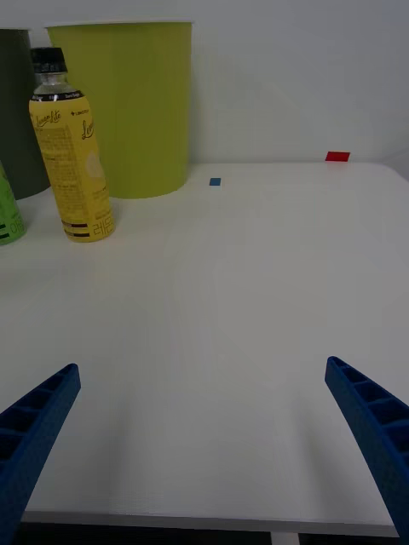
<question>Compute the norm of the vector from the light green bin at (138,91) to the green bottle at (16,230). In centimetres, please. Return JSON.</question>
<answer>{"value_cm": 24.5}</answer>
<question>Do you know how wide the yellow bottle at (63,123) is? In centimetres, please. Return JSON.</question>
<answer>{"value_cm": 5.9}</answer>
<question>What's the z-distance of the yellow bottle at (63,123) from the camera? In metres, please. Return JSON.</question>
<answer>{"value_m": 0.342}</answer>
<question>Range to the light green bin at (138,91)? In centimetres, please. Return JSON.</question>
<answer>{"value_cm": 44.4}</answer>
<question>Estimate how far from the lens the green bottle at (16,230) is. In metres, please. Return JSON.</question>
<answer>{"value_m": 0.436}</answer>
